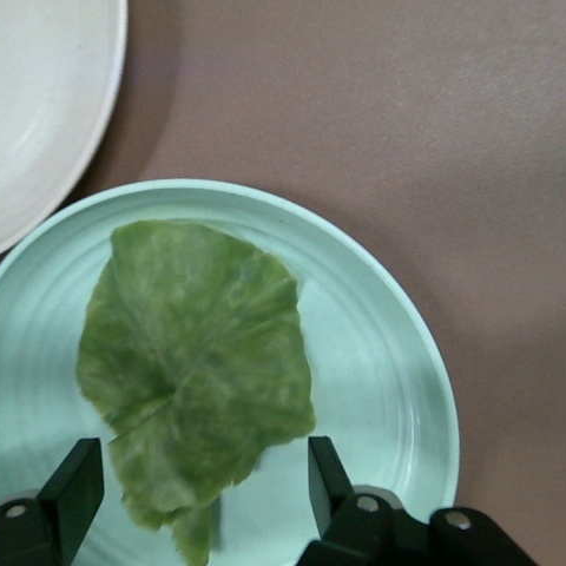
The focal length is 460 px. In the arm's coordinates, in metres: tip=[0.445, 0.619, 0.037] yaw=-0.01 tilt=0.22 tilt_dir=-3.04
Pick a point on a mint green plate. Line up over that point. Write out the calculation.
Mint green plate: at (374, 342)
Spot straight below the gripper: (205, 450)
Offset right in the picture ≈ 0.059 m
Offset up in the picture ≈ 0.039 m
Picture right, in the arm's axes = (cos(yaw), sin(yaw)) = (cos(-0.01), sin(-0.01)) = (1.000, -0.010)
Picture up, in the arm's axes = (-sin(yaw), cos(yaw)) = (0.010, 1.000)
Move = offset right × picture right + offset up × picture up = 0.059 × (1.000, -0.010) + 0.039 × (0.010, 1.000) = (0.059, 0.038) m
Goal = tip + move = (0.445, 0.619) + (0.059, 0.038) = (0.504, 0.657) m
Distance to move = √(0.059² + 0.038²) = 0.070 m
Lined up to begin with (within 0.02 m)? 0.070 ≥ 0.02, so no
